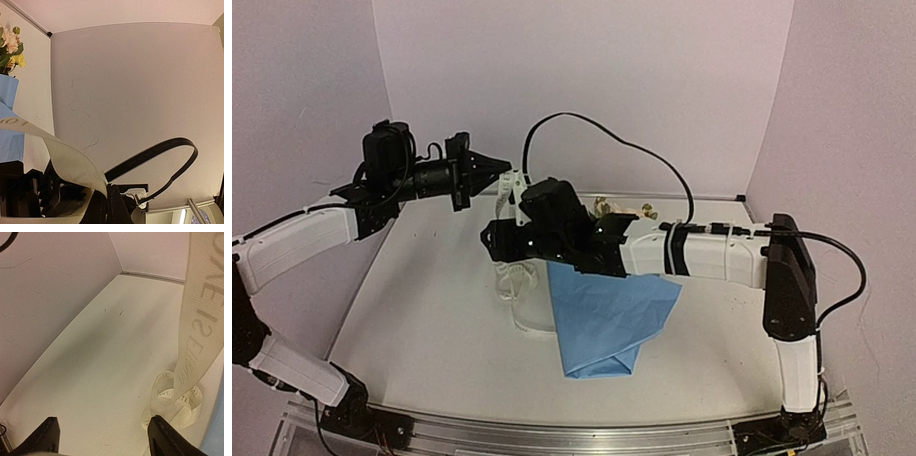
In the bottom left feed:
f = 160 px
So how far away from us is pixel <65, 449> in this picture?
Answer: About 28.9 centimetres.
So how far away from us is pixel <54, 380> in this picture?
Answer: About 41.3 centimetres.
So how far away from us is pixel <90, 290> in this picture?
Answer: About 57.9 centimetres.
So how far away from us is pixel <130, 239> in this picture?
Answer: About 49.5 centimetres.
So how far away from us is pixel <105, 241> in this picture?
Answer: About 53.5 centimetres.
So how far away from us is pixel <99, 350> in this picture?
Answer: About 42.2 centimetres.
